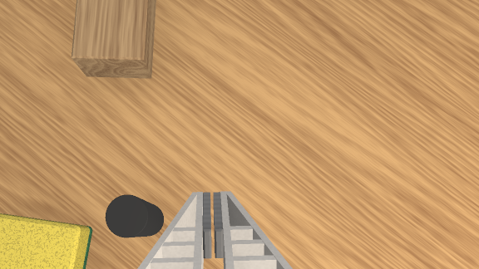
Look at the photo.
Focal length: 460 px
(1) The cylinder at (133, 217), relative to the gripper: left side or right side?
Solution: Left.
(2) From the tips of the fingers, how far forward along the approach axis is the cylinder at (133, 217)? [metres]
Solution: Around 0.078 m forward.
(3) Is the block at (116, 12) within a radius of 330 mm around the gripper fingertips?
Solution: Yep.
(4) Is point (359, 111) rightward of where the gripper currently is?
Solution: Yep.
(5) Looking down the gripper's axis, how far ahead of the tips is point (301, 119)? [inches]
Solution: 7.0 in ahead.
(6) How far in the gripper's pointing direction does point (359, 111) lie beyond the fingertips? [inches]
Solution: Roughly 7.1 in.
